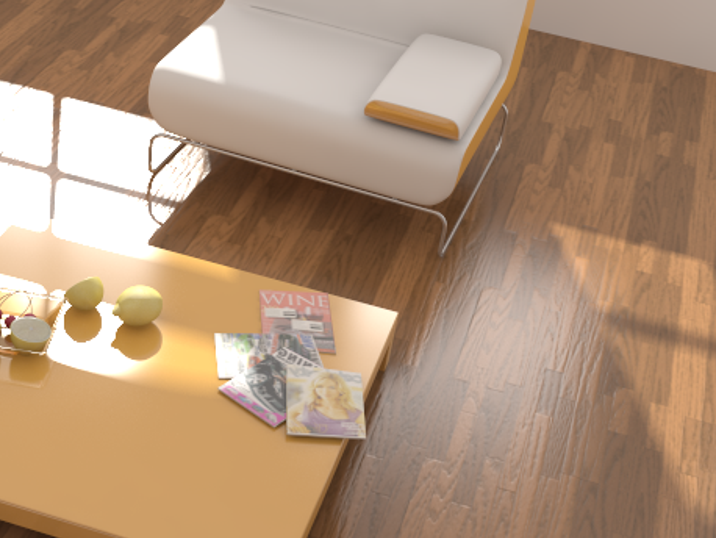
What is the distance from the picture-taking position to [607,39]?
17.9ft

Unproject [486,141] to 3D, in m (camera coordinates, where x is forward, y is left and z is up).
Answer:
(4.62, -0.42, 0.42)

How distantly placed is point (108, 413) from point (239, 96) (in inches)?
49.5

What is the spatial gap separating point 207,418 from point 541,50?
112 inches

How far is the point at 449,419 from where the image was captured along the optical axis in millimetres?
3321

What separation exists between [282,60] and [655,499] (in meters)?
1.68

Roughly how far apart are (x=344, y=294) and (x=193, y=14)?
6.02ft

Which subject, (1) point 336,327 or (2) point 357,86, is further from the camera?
(2) point 357,86

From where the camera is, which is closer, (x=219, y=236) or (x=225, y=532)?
(x=225, y=532)

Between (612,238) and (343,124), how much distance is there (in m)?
0.93

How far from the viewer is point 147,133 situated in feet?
14.1

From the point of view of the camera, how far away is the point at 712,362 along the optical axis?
3710 mm

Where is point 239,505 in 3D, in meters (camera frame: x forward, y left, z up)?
(2.73, 0.23, -0.47)

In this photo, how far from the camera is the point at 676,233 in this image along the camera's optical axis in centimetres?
428

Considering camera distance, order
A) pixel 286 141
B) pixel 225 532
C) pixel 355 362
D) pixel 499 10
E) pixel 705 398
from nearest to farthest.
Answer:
pixel 225 532 → pixel 355 362 → pixel 705 398 → pixel 286 141 → pixel 499 10

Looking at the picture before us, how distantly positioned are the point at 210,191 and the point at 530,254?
950mm

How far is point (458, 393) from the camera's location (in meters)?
3.42

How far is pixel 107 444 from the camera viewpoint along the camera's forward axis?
282 cm

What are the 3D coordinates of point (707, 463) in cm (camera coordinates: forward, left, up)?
(333, -83, -47)

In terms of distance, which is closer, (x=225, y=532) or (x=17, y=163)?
(x=225, y=532)

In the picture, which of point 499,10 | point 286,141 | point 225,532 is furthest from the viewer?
point 499,10

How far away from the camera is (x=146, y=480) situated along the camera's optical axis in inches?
108

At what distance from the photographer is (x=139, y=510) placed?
8.76ft
